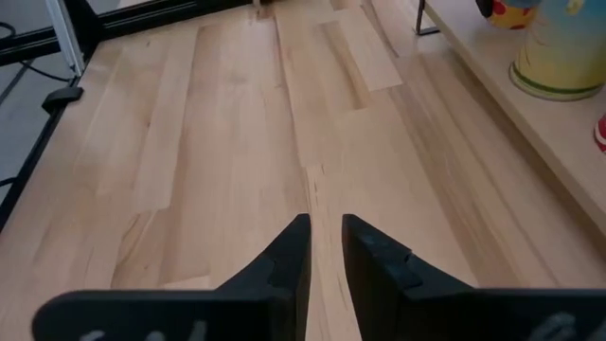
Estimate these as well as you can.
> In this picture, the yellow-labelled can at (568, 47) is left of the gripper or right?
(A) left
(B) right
B
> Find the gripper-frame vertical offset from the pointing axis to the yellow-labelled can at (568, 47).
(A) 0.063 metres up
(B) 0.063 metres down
A
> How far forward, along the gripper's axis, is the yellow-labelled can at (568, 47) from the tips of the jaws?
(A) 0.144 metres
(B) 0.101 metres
A
